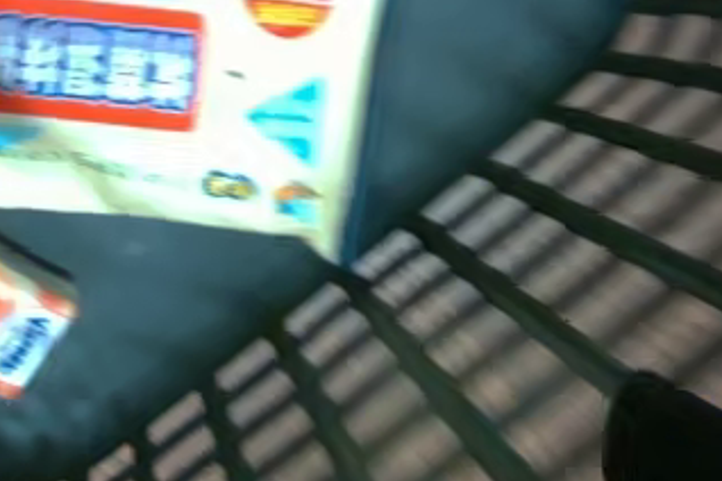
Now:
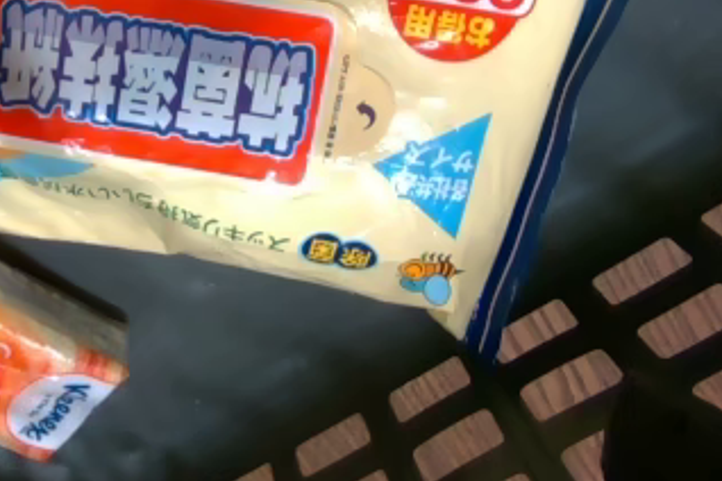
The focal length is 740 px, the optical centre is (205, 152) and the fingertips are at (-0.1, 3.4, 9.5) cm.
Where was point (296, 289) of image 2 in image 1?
[205, 240]
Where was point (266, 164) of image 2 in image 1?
[170, 117]
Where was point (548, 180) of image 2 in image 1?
[372, 124]
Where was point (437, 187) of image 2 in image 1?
[292, 129]
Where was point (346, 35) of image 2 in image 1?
[217, 24]
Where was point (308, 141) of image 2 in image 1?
[198, 99]
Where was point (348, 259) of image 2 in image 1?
[237, 191]
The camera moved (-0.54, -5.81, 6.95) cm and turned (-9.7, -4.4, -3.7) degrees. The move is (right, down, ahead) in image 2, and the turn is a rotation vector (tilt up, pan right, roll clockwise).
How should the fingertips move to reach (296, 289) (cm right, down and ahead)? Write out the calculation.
Match in image 1: (205, 240)
Lens distortion: small
Corrected for the turn = (205, 240) rotated by (9.7, 4.4, 3.7) degrees = (260, 116)
Shift in y = 116 − 289 = -173 px
Pixels from centre = 116 − 152 = -36 px
Depth = (focal length × move down − pixels from centre × move ahead) ÷ shift = (740 × (-5.81) − (-36) × 6.95) ÷ (-173) = (-4299.4 − (-250.2)) ÷ (-173) = -4049.2 ÷ (-173) = 23.4 cm
Right of the camera = (x − centre x) × depth ÷ focal length = (296 − 205) × 23.4 ÷ 740 = 2.9 cm
Down from the camera = (y − centre y) × depth ÷ focal length = (289 − 152) × 23.4 ÷ 740 = 4.3 cm
From the fingertips = (right, down, depth) − fingertips = (2.9, 4.3, 23.4) − (-0.1, 3.4, 9.5) = (3.0, 0.9, 13.9) cm
Between the fingers? no
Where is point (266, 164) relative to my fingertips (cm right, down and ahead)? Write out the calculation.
Match in image 1: (170, 117)
Lens distortion: small
Corrected for the turn = (170, 117) rotated by (9.7, 4.4, 3.7) degrees = (233, -11)
Shift in y = -11 − 164 = -175 px
Pixels from centre = -11 − 152 = -163 px
Depth = (focal length × move down − pixels from centre × move ahead) ÷ shift = (740 × (-5.81) − (-163) × 6.95) ÷ (-175) = (-4299.4 − (-1132.85)) ÷ (-175) = -3166.55 ÷ (-175) = 18.1 cm
Right of the camera = (x − centre x) × depth ÷ focal length = (266 − 205) × 18.1 ÷ 740 = 1.5 cm
Down from the camera = (y − centre y) × depth ÷ focal length = (164 − 152) × 18.1 ÷ 740 = 0.3 cm
From the fingertips = (right, down, depth) − fingertips = (1.5, 0.3, 18.1) − (-0.1, 3.4, 9.5) = (1.6, -3.1, 8.6) cm
Between the fingers? no
